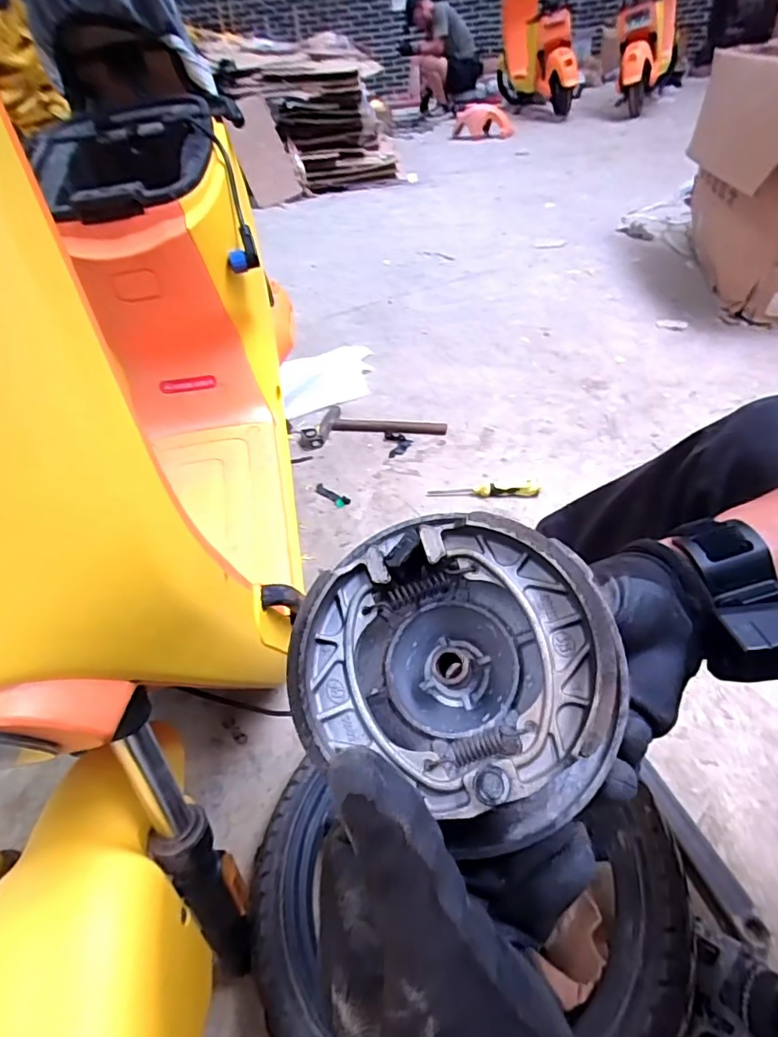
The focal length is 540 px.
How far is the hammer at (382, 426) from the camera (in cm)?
122.9
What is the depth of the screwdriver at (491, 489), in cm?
100.3
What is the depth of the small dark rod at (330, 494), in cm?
104.4
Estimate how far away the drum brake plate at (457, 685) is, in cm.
21.0
